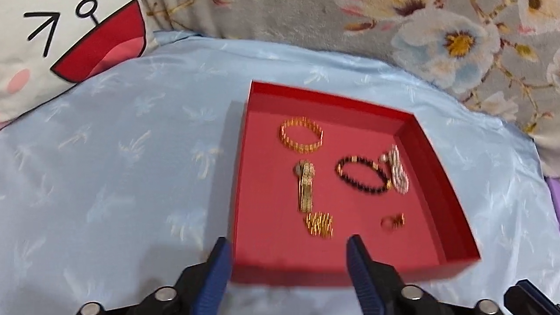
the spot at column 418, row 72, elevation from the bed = 6.4 cm.
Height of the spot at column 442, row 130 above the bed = 2.7 cm.
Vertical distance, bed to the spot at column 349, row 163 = 0.0 cm.
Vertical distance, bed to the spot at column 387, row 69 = 5.2 cm.
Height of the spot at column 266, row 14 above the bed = 8.7 cm.
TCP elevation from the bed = 10.2 cm.
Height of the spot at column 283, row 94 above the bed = 3.5 cm.
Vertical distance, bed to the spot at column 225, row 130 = 0.0 cm.
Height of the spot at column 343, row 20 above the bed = 11.5 cm.
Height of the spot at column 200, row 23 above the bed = 4.7 cm.
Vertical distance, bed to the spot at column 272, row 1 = 11.7 cm.
